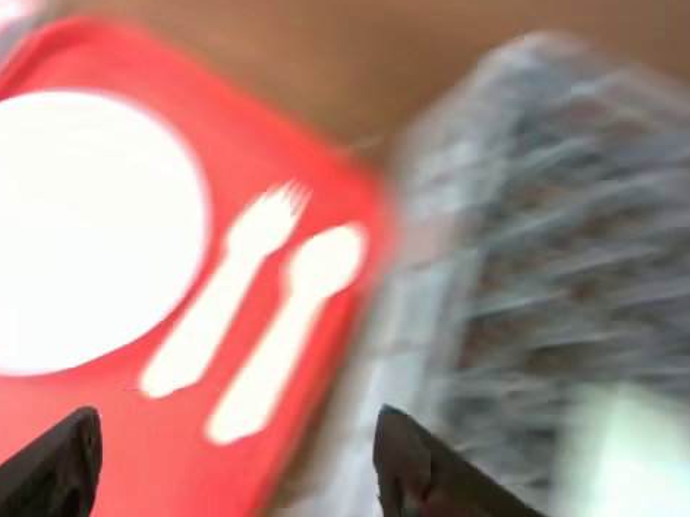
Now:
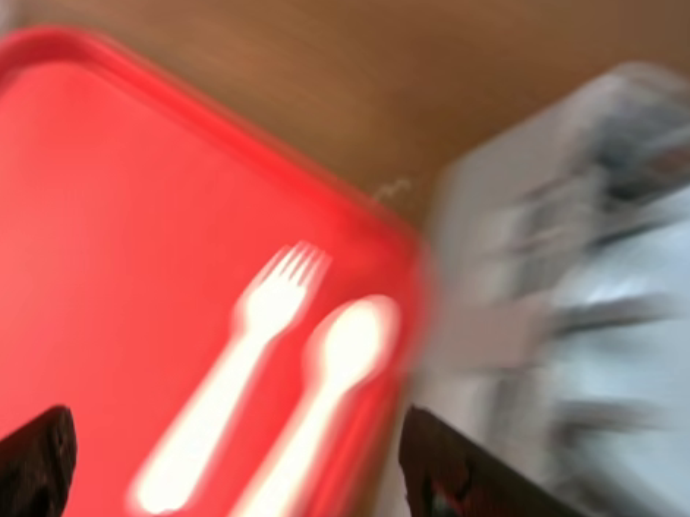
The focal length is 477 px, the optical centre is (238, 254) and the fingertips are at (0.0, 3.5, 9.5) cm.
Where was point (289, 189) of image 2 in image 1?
[278, 138]
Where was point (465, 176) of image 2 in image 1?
[420, 133]
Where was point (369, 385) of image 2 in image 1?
[344, 292]
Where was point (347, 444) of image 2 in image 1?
[324, 338]
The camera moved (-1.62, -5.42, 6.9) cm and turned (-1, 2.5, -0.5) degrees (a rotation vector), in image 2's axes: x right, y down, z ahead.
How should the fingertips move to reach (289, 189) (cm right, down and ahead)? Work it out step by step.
Same point in image 1: (278, 138)
Lens distortion: small
With the camera's turn undone = (278, 138) rotated by (1, -2.5, 0.5) degrees = (258, 130)
Parallax in y = 130 − 189 = -59 px
Pixels from centre = 130 − 254 = -124 px
Depth = (focal length × move down − pixels from centre × move ahead) ÷ parallax = (477 × (-5.42) − (-124) × 6.9) ÷ (-59) = (-2585.34 − (-855.6)) ÷ (-59) = -1729.74 ÷ (-59) = 29.3 cm
Right of the camera = (x − centre x) × depth ÷ focal length = (289 − 238) × 29.3 ÷ 477 = 3.1 cm
Down from the camera = (y − centre y) × depth ÷ focal length = (189 − 254) × 29.3 ÷ 477 = -4.0 cm
Offset = (right, down, depth) − fingertips = (3.1, -4.0, 29.3) − (0.0, 3.5, 9.5) = (3.1, -7.5, 19.8) cm
Between the fingers? no
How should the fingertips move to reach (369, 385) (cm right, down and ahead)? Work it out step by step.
Same point in image 1: (344, 292)
Lens distortion: small
With the camera's turn undone = (344, 292) rotated by (1, -2.5, 0.5) degrees = (322, 284)
Parallax in y = 284 − 385 = -101 px
Pixels from centre = 284 − 254 = 30 px
Depth = (focal length × move down − pixels from centre × move ahead) ÷ parallax = (477 × (-5.42) − 30 × 6.9) ÷ (-101) = (-2585.34 − 207) ÷ (-101) = -2792.34 ÷ (-101) = 27.6 cm
Right of the camera = (x − centre x) × depth ÷ focal length = (369 − 238) × 27.6 ÷ 477 = 7.6 cm
Down from the camera = (y − centre y) × depth ÷ focal length = (385 − 254) × 27.6 ÷ 477 = 7.6 cm
Offset = (right, down, depth) − fingertips = (7.6, 7.6, 27.6) − (0.0, 3.5, 9.5) = (7.6, 4.1, 18.1) cm
Between the fingers? no
